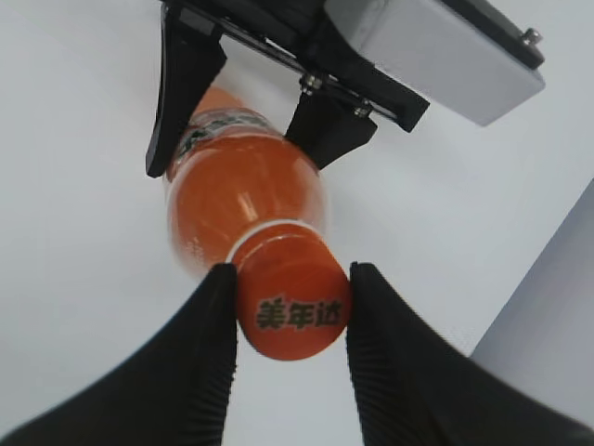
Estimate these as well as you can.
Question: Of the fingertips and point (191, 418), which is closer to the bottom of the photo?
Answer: Point (191, 418)

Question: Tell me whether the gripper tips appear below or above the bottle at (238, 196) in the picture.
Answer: Below

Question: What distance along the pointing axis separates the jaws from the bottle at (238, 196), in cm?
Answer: Around 3.5cm

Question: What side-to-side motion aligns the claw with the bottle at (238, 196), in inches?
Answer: Left: 0.7in

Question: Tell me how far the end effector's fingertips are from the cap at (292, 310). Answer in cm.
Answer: Around 1.1cm

